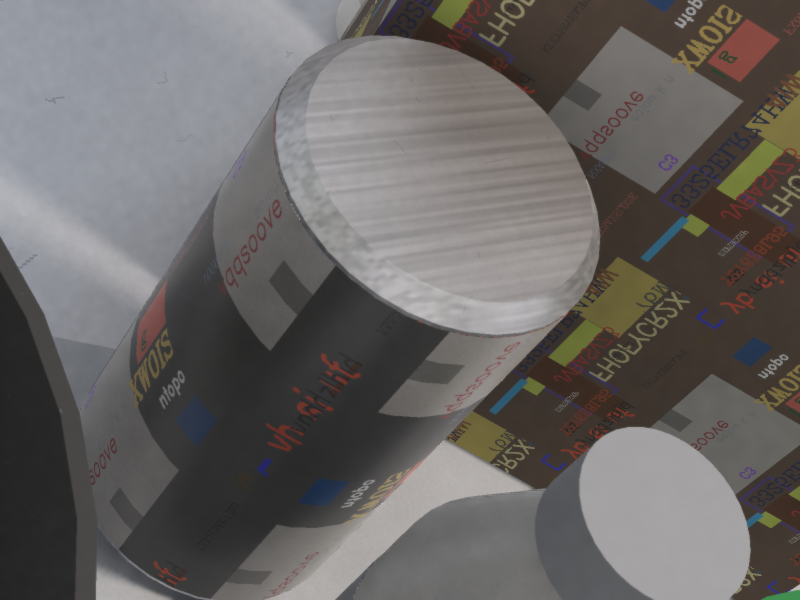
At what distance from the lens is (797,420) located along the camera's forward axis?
40.1cm

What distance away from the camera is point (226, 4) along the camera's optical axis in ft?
1.609

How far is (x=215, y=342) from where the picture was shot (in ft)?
1.067

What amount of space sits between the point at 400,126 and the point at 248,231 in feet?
0.108

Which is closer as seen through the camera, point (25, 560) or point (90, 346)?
point (25, 560)

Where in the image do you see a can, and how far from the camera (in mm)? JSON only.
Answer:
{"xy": [334, 315], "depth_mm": 302}

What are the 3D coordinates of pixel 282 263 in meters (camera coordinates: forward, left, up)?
(0.303, 0.020, 0.006)

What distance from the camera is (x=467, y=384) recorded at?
1.039 ft

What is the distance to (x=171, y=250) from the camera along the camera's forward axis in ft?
1.424

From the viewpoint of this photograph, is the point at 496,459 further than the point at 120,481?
Yes

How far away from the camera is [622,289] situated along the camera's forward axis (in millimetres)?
386

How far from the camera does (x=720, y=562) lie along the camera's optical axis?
0.853ft

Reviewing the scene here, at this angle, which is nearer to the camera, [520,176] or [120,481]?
[520,176]

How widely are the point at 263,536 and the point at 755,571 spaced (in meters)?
0.148

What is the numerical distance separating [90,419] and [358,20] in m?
0.113

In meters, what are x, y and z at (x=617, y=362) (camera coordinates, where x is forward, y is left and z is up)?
(0.403, -0.050, -0.014)

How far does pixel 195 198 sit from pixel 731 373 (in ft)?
0.470

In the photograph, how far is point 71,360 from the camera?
0.403 meters
